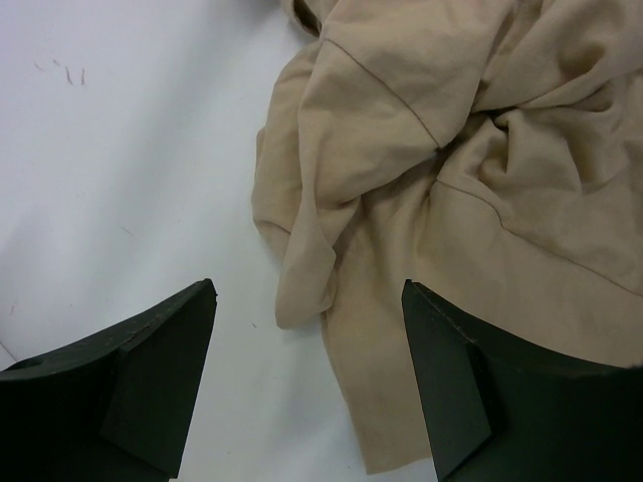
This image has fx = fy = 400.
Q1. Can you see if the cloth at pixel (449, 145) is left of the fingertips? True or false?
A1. false

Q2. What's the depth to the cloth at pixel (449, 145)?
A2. 0.214 meters

